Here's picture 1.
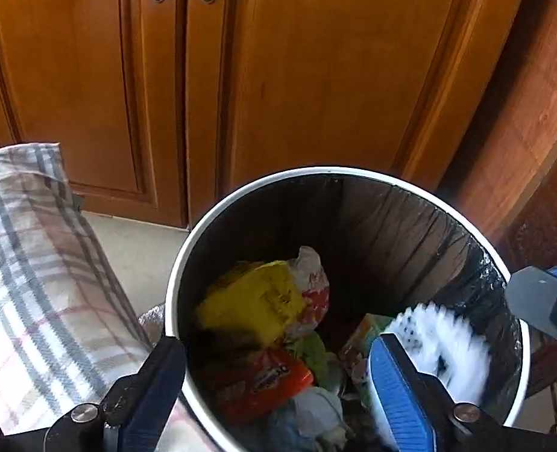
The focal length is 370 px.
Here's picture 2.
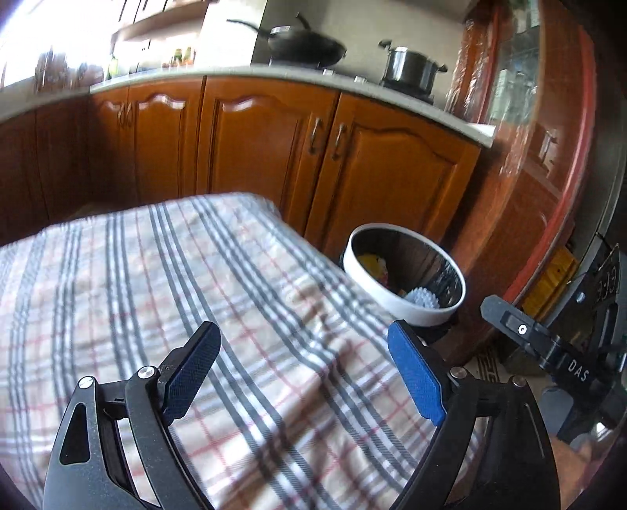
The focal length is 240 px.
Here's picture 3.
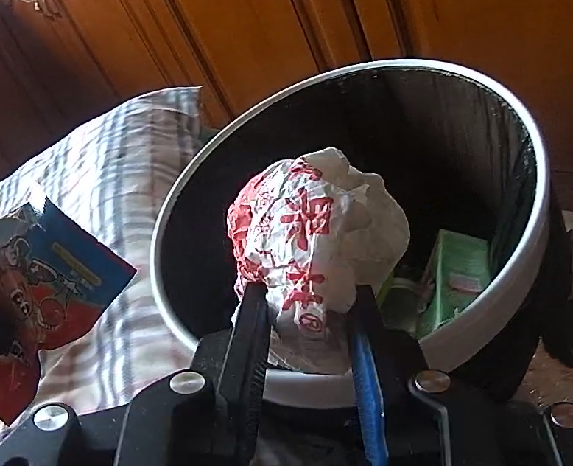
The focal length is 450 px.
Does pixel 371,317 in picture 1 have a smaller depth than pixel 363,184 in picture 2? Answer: Yes.
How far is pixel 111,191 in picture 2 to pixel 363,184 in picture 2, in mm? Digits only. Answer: 1275
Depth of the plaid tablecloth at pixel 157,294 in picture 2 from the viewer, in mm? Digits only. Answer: 229
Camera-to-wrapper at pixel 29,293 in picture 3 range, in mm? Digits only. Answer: 165
